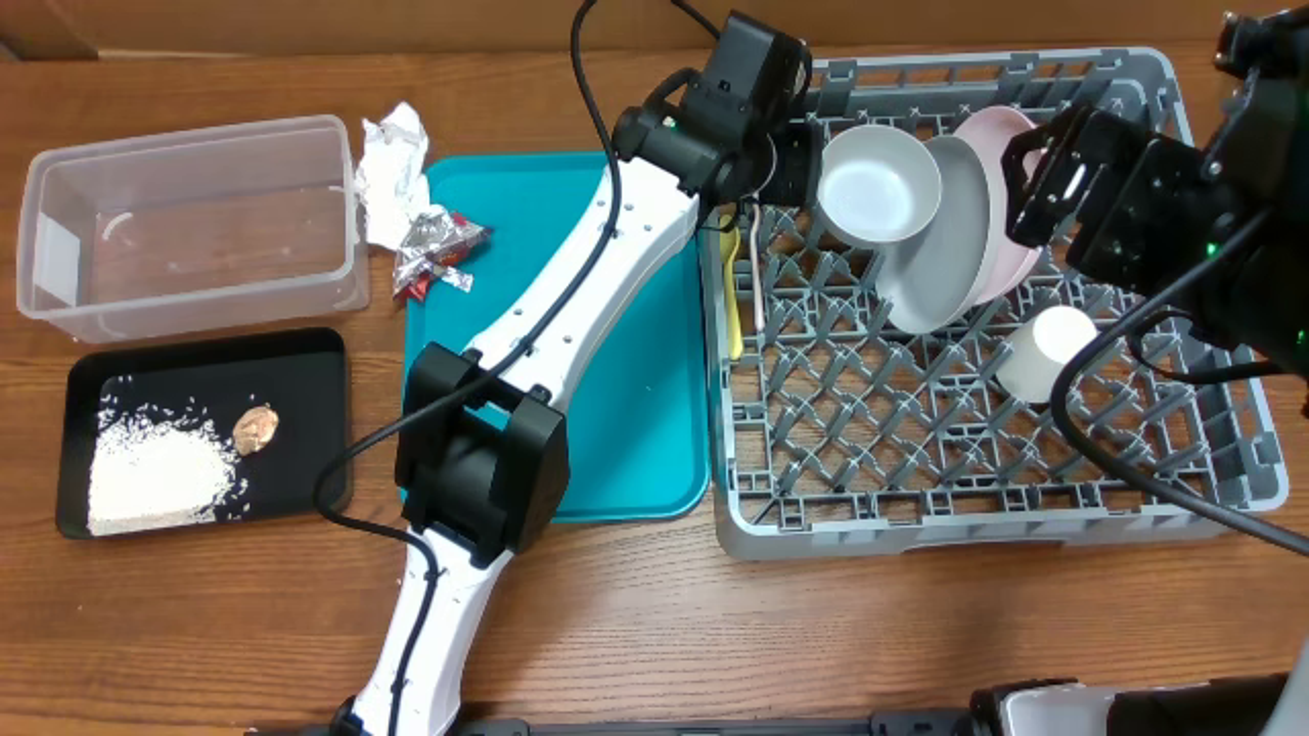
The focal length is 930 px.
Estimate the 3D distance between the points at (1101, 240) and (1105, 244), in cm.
0.3
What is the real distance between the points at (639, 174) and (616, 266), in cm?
6.8
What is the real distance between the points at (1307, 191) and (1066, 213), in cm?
11.4
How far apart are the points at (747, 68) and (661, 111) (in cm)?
7.2
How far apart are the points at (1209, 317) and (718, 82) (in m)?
0.359
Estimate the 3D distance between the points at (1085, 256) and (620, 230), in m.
0.263
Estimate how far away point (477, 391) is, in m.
0.548
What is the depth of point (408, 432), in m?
0.543
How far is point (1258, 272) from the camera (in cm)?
35.7
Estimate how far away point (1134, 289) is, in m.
0.431
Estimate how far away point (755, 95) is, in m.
0.653
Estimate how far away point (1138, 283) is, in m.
0.430
